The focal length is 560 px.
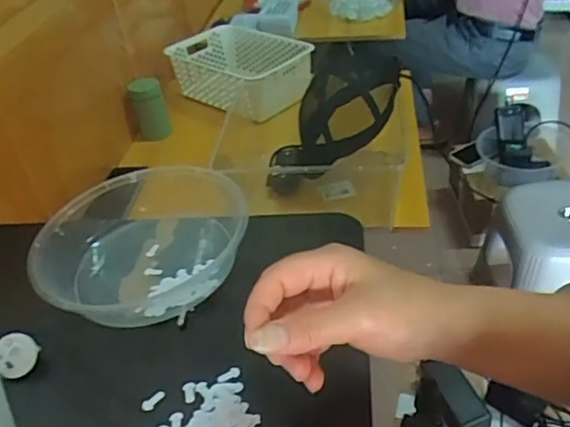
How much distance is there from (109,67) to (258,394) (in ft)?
3.52

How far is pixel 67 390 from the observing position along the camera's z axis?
44.0cm

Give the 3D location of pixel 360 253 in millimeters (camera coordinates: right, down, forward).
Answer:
(46, 25, 345)

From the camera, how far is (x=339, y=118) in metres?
0.97

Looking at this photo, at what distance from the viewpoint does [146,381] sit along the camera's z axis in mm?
428

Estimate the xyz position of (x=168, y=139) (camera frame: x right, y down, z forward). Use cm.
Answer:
(-25.7, -16.4, 126.1)

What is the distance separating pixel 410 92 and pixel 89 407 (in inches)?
30.53

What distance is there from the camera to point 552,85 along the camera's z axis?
1.74 meters

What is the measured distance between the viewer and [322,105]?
3.247ft

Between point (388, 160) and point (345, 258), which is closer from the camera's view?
point (345, 258)

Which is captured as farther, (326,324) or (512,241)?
(512,241)

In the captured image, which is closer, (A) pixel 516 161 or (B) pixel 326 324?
(B) pixel 326 324

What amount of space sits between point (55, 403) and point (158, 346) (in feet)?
0.28

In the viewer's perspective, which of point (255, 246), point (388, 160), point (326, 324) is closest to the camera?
point (326, 324)

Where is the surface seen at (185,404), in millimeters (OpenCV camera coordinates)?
(-72, 138, 411)

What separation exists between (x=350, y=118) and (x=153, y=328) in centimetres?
63.2

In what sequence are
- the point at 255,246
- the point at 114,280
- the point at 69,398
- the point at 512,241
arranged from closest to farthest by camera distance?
the point at 69,398 → the point at 114,280 → the point at 255,246 → the point at 512,241

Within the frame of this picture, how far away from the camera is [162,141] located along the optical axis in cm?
126.6

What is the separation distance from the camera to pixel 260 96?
1.22 metres

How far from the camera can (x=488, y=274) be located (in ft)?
4.85

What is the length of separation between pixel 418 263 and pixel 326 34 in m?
0.72

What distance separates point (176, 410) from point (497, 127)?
1.33 metres

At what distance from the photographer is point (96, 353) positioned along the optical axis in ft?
1.51
